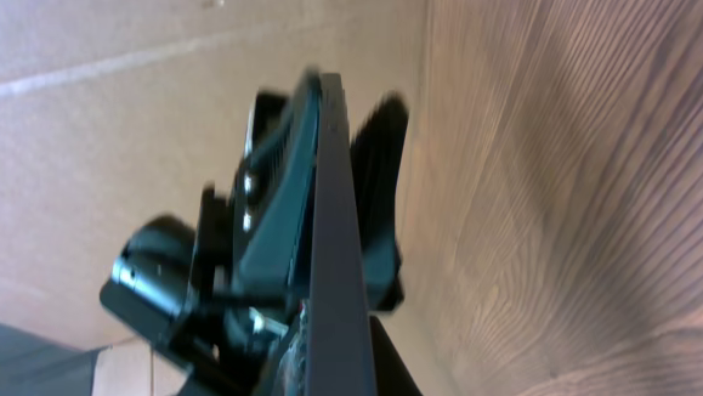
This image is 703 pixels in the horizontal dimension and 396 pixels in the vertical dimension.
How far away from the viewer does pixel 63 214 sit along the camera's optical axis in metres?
0.539

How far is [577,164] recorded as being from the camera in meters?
0.306

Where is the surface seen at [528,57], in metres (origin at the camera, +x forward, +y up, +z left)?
(0.317, 0.114, -0.145)

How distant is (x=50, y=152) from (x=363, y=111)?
38.7cm

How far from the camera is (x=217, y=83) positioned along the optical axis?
448mm

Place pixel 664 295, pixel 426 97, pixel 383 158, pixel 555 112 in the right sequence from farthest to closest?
pixel 426 97 → pixel 555 112 → pixel 664 295 → pixel 383 158

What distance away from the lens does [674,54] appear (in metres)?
0.210

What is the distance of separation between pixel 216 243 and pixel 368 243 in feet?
0.238

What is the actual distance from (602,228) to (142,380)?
1007mm

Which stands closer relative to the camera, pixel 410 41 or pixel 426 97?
pixel 410 41

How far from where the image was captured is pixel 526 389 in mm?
537

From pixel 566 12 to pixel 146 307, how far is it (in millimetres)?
333

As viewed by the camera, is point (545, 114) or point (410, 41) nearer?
point (545, 114)

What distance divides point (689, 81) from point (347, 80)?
35.8 centimetres

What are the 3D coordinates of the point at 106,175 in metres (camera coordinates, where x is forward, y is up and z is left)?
(0.506, 0.029, 0.317)

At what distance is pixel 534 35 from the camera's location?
0.302m

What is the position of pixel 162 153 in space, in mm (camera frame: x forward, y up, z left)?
(507, 57, 244)

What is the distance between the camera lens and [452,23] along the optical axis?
0.406m

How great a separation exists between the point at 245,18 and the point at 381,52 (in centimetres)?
16.8

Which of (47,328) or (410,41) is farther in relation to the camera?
(47,328)

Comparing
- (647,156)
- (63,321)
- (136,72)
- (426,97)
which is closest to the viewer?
(647,156)

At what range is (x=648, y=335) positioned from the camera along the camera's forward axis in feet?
0.969

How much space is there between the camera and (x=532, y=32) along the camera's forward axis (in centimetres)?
30.3
